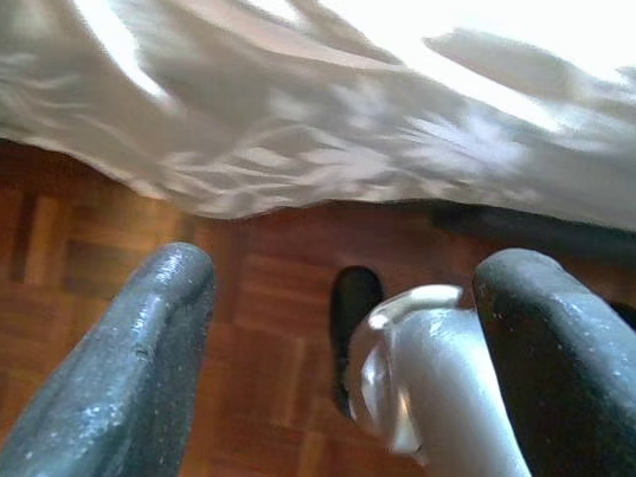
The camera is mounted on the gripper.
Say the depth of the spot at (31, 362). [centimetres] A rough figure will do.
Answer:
Maybe 70 cm.
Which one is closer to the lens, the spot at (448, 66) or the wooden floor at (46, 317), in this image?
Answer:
The spot at (448, 66) sits closer.
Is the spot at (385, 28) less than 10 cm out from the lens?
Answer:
No.
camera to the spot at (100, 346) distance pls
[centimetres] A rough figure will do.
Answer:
About 6 cm from the camera.
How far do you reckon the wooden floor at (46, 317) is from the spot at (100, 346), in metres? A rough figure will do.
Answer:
They're about 0.75 m apart.
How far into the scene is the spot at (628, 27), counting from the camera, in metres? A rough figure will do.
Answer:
Roughly 0.23 m from the viewpoint.
